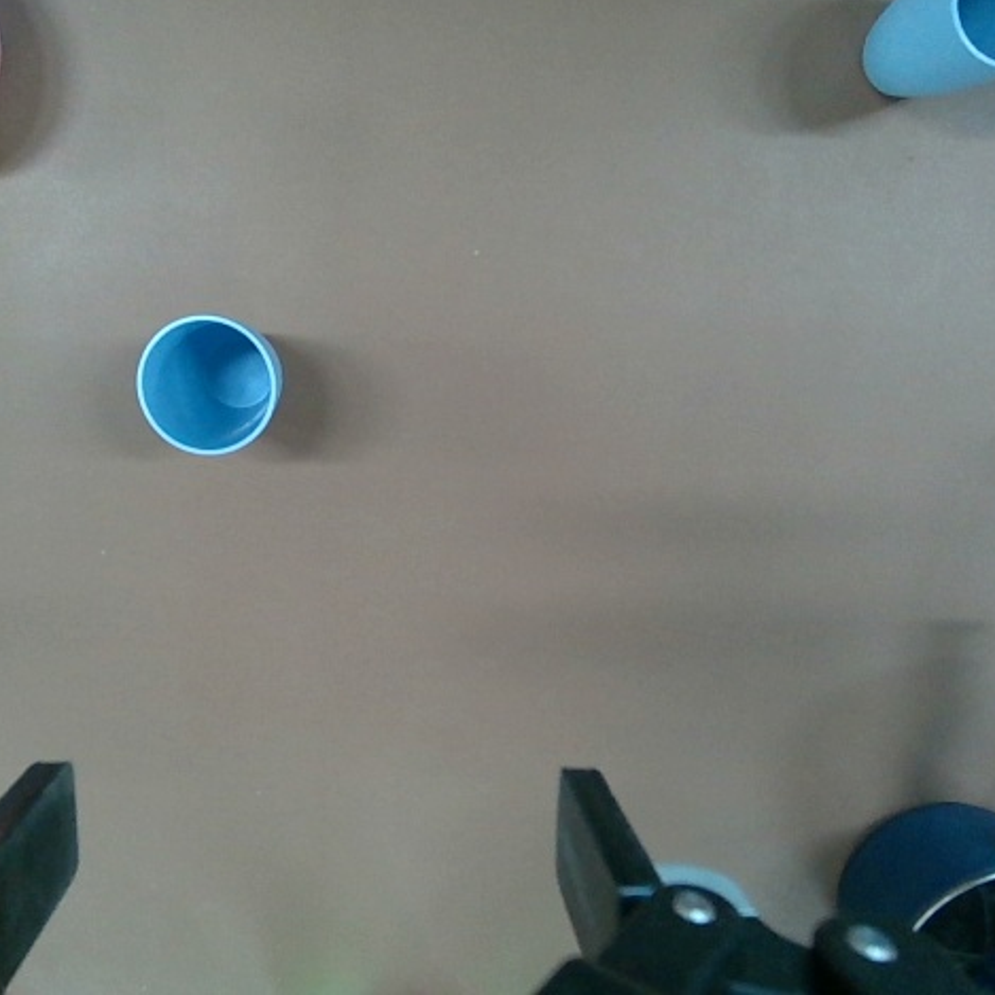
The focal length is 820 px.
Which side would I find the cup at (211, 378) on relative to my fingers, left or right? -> Left
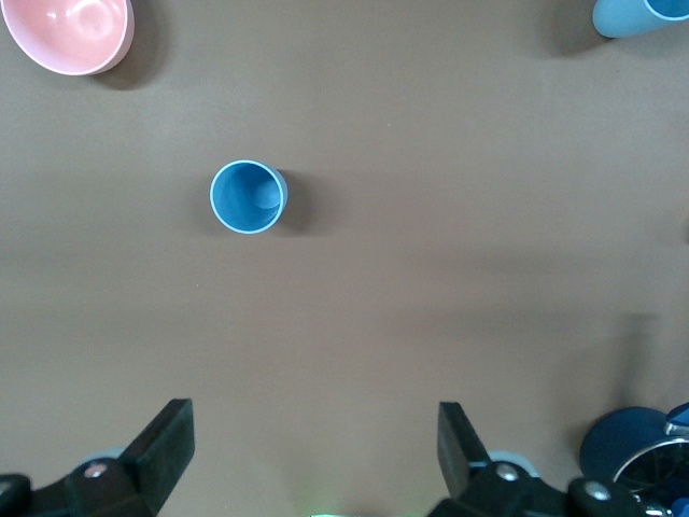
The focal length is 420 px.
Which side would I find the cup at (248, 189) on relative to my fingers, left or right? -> Left
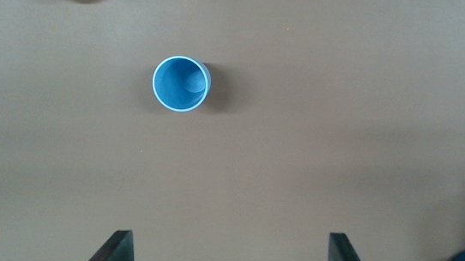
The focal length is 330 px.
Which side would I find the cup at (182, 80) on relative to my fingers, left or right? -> Left
